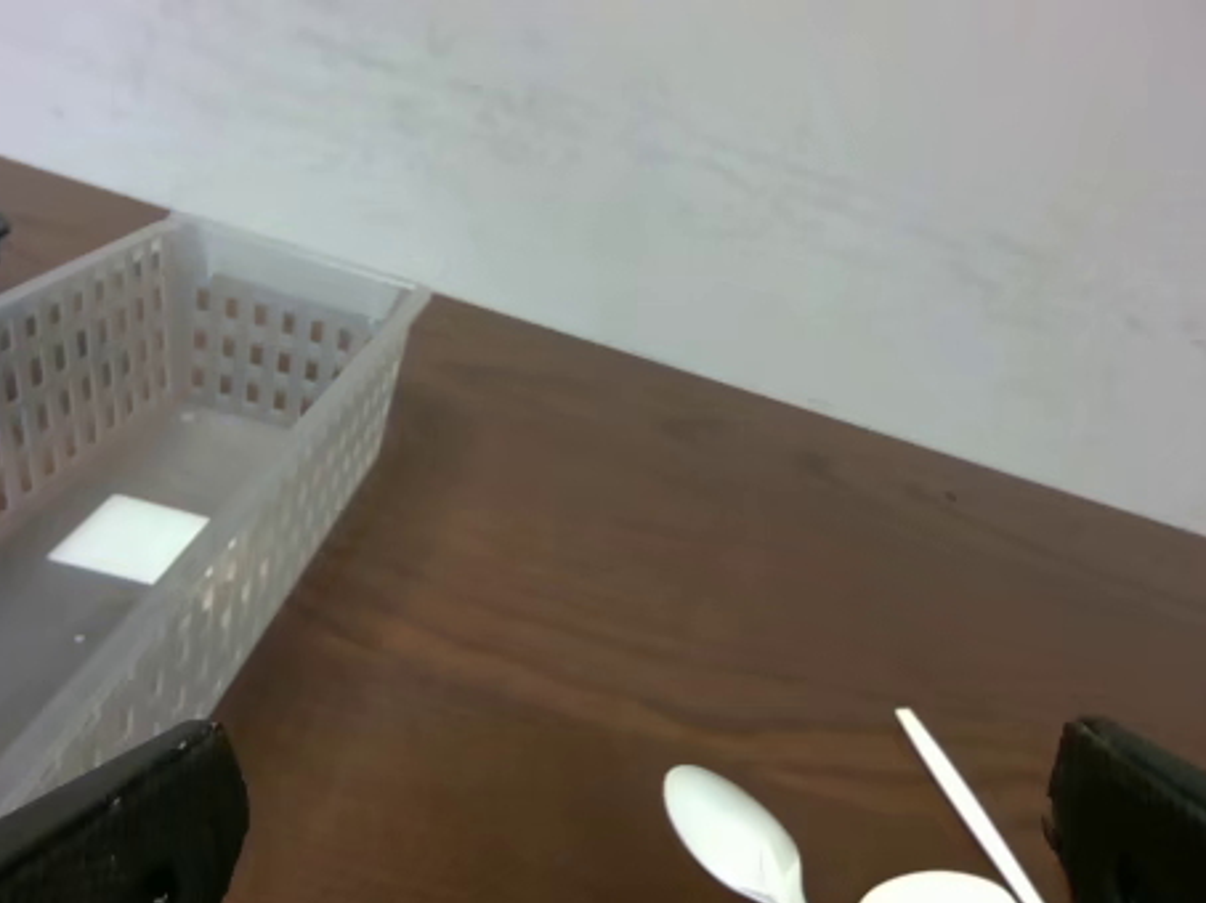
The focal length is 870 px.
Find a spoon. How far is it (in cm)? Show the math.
Pixel: (739, 845)
Endpoints: (729, 887), (786, 831)
Apparent size = √((786 - 729)² + (887 - 831)²) = 80 px
True size ≈ 2.8 cm
Distance = focal length · true size / apparent size = 870 · 2.8 / 80 = 30.4 cm
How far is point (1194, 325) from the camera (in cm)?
56.3
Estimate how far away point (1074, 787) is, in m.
0.091
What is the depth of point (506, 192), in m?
0.570
